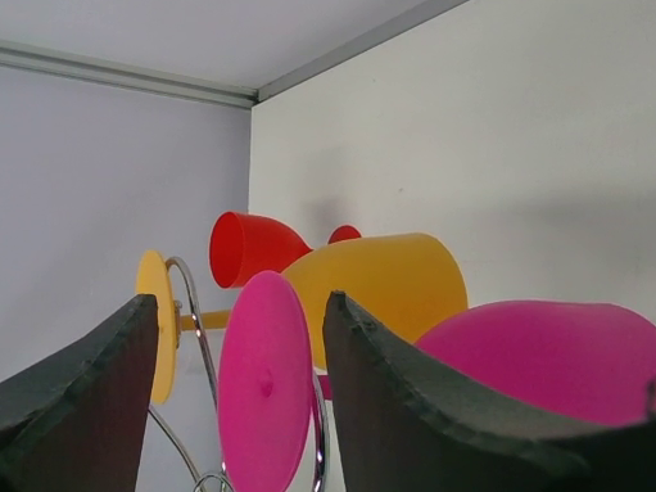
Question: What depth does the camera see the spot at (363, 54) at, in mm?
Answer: Approximately 697 mm.

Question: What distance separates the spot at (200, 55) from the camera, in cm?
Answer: About 77.1 cm from the camera.

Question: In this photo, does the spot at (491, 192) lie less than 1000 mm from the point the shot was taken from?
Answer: Yep.

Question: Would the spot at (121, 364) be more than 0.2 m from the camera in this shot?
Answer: Nope.

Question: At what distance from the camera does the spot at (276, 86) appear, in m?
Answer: The depth is 0.870 m.

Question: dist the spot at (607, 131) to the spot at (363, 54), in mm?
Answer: Roughly 332 mm.

